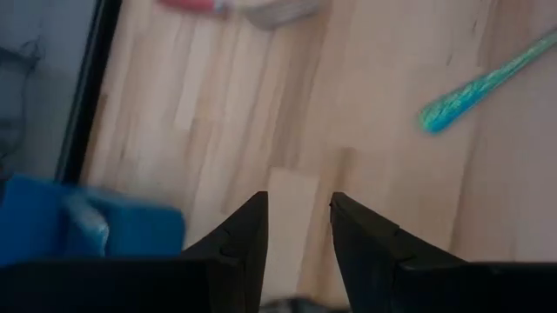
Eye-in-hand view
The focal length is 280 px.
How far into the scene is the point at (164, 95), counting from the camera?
11.7 inches
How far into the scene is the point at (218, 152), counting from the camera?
10.2 inches
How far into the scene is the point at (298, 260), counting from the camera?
8.5 inches
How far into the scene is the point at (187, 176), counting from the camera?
10.6 inches
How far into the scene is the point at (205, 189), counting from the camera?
10.2 inches
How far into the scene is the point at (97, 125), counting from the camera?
13.2 inches
